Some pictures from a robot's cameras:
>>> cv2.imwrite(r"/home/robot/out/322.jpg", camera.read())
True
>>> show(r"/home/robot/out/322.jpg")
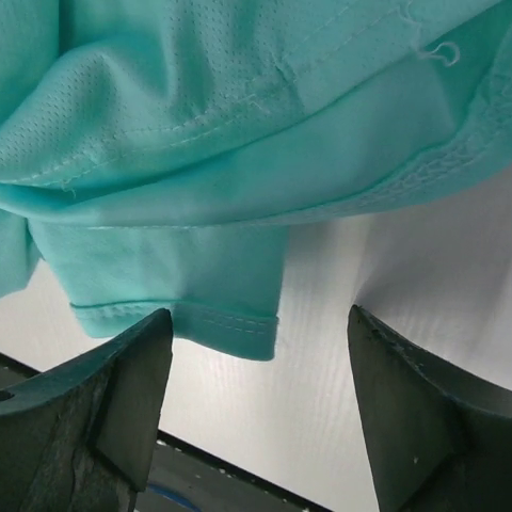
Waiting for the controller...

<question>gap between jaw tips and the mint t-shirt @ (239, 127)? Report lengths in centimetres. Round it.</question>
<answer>roughly 7 centimeters</answer>
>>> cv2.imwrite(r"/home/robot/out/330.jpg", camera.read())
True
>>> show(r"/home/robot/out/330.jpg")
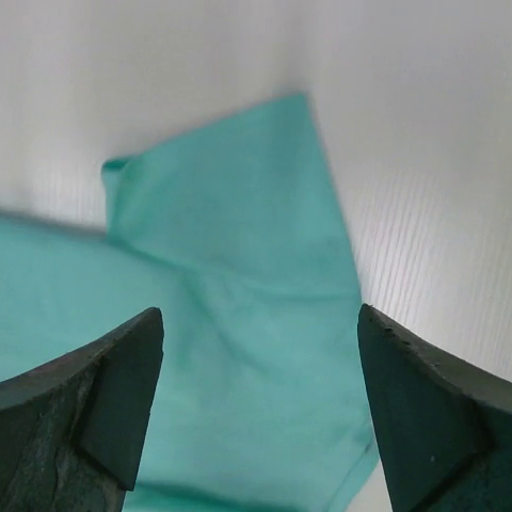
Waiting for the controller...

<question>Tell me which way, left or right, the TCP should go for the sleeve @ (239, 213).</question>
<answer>left</answer>
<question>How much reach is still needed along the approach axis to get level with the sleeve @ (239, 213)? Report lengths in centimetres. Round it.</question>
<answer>roughly 13 centimeters</answer>
